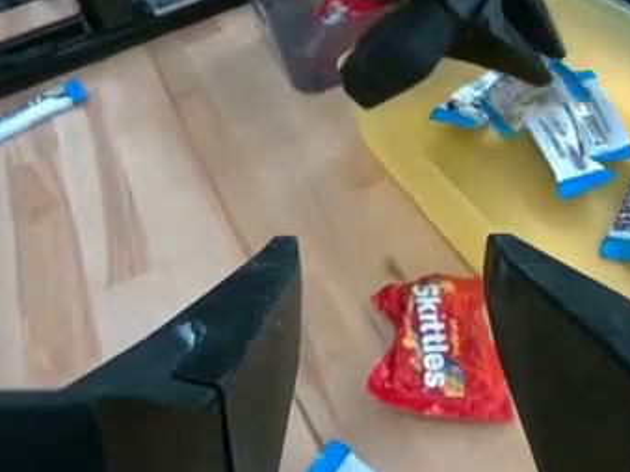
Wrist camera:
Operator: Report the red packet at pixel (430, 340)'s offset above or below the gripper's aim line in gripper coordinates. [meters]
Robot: 0.134 meters down
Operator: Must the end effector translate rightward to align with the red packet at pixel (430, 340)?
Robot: yes
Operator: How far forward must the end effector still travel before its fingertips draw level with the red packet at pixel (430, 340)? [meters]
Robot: 0.159 meters
